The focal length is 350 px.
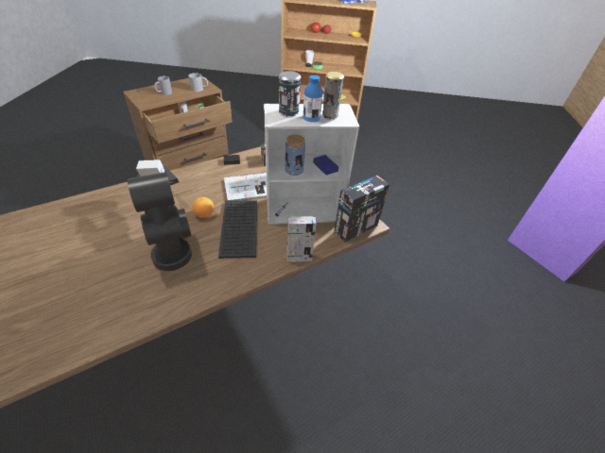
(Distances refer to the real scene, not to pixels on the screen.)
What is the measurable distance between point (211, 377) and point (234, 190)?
932mm

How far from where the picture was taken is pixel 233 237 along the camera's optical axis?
1.265 m

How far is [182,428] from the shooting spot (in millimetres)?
1521

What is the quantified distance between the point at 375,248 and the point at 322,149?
3.988ft

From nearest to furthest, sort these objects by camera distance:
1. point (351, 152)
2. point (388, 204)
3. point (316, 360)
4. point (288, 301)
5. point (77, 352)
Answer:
point (77, 352) < point (351, 152) < point (316, 360) < point (288, 301) < point (388, 204)

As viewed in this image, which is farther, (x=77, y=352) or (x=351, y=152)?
(x=351, y=152)

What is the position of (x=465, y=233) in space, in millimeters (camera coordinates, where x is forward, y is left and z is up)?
(2511, -1187, -52)

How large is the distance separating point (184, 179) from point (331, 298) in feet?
3.533

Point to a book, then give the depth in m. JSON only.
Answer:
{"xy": [246, 187], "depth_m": 1.483}

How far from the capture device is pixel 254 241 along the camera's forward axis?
125.7 cm

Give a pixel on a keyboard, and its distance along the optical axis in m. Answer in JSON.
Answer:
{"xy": [238, 229], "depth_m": 1.294}

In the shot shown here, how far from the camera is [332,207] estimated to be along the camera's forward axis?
1.426 meters

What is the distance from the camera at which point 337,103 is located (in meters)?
1.073

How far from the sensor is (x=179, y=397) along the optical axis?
1612 mm

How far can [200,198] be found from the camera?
4.329ft

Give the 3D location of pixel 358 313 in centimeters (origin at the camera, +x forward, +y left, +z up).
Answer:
(198.5, -32.3, -50.3)

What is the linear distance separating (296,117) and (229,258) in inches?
20.79

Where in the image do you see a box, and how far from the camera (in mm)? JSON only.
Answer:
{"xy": [149, 167], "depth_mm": 1305}

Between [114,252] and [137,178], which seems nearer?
[137,178]

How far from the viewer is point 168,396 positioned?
1612 millimetres
